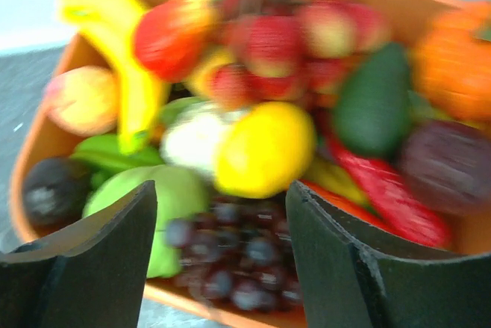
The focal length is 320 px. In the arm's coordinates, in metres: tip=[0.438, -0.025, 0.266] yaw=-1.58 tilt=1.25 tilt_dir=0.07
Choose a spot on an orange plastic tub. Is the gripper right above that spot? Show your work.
Orange plastic tub: at (488, 231)
Spot straight below the gripper: (249, 216)
Gap right in the image ≈ 0.155 m
Gap up in the image ≈ -0.013 m
Image right, in the arm's axes = (cos(yaw), sin(yaw)) = (cos(-1.58), sin(-1.58)) = (-0.009, -1.000)
Image up, in the arm's axes = (-sin(yaw), cos(yaw)) = (1.000, -0.009)
Move = gap right * image right + gap up * image up = 0.155 * (-0.009, -1.000) + (-0.013) * (1.000, -0.009) = (-0.014, -0.155) m
Goal = tip + move = (0.438, -0.025) + (-0.014, -0.155) = (0.424, -0.180) m
Length of the move = sqrt((-0.014)^2 + (-0.155)^2) = 0.156 m
Lined up (within 0.02 m)? 0.156 >= 0.02, so no
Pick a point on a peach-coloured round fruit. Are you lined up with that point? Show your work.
Peach-coloured round fruit: at (82, 90)
Spot straight below the gripper: (249, 216)
Gap right in the image ≈ -0.145 m
Gap up in the image ≈ 0.112 m
Image right, in the arm's axes = (cos(yaw), sin(yaw)) = (cos(-1.58), sin(-1.58)) = (-0.009, -1.000)
Image up, in the arm's axes = (-sin(yaw), cos(yaw)) = (1.000, -0.009)
Move = gap right * image right + gap up * image up = -0.145 * (-0.009, -1.000) + 0.112 * (1.000, -0.009) = (0.113, 0.144) m
Goal = tip + move = (0.438, -0.025) + (0.113, 0.144) = (0.551, 0.119) m
Length of the move = sqrt(0.113^2 + 0.144^2) = 0.183 m
Lined up (within 0.02 m)? 0.183 >= 0.02, so no
